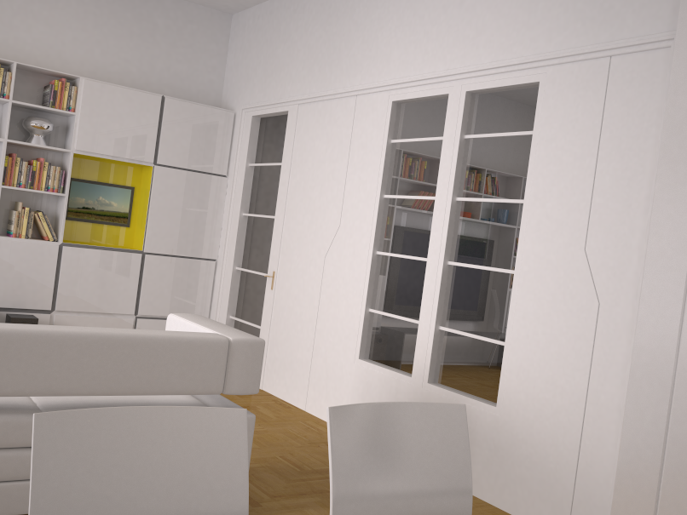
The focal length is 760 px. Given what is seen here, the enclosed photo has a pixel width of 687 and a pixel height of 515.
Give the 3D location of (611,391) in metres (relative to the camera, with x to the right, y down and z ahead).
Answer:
(1.29, 0.64, 3.62)

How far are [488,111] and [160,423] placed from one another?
340cm

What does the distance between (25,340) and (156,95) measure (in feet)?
14.7

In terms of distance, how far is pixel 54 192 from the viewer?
659 centimetres

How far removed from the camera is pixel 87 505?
1.55 m

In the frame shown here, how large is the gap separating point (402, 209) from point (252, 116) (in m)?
2.53

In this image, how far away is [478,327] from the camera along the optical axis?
4469 mm

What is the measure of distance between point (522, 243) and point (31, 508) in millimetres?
3196

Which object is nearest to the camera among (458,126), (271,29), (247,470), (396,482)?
(247,470)

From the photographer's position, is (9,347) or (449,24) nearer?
(9,347)

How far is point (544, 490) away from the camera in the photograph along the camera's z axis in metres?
3.90

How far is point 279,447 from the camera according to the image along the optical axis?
4.80 m

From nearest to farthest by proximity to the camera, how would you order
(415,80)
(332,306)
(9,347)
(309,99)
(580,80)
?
(9,347)
(580,80)
(415,80)
(332,306)
(309,99)

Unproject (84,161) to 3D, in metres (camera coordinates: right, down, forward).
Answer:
(-2.38, -0.89, 6.98)

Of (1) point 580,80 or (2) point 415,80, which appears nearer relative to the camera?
(1) point 580,80

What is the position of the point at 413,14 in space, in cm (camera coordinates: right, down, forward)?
(49, -168, 521)

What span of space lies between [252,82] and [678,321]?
500 cm

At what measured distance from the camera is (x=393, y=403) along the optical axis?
2.07 meters

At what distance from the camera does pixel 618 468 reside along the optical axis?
3368 millimetres

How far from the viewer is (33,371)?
2942mm

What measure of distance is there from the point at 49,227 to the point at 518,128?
4.27 meters

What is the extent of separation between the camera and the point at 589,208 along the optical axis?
3832 millimetres

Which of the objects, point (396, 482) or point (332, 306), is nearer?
point (396, 482)
